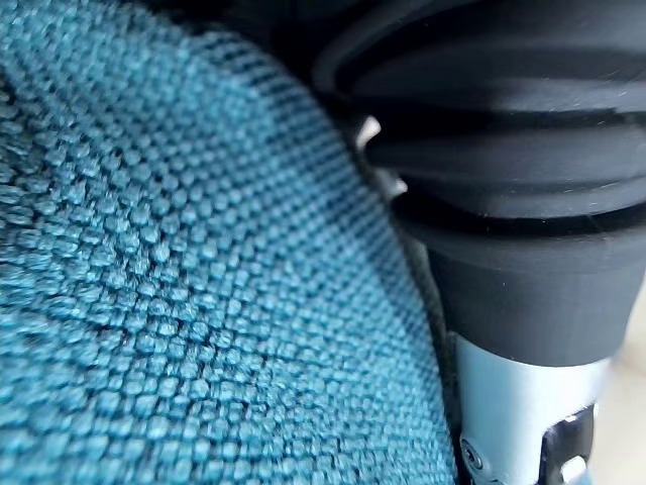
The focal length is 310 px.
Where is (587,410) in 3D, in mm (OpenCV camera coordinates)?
(65, 38, 79)

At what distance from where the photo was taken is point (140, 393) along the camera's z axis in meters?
0.05

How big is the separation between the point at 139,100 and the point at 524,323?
9.5 cm

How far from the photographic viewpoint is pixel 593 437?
3.29 inches

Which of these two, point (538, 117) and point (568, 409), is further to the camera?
point (568, 409)

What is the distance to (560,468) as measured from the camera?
82 millimetres

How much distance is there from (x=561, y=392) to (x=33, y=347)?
105mm

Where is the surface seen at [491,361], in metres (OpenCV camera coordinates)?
(0.040, 0.025, 0.079)

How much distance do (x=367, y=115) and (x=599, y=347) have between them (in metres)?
0.07

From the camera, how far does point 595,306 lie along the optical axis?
6.5 centimetres

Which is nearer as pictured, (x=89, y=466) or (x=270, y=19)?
(x=89, y=466)

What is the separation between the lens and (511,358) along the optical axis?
76mm

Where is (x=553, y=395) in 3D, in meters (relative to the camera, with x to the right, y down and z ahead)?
(0.054, 0.032, 0.076)

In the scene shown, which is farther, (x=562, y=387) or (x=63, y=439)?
(x=562, y=387)

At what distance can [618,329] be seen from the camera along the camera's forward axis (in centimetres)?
7.0

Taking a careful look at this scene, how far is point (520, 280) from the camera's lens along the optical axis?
65 mm

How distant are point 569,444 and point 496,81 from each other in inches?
3.47

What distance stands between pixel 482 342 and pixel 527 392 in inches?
0.62

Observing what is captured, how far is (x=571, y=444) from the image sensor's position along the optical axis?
8.0 centimetres

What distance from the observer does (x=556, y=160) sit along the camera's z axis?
0.05 meters

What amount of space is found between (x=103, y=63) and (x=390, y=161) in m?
0.06
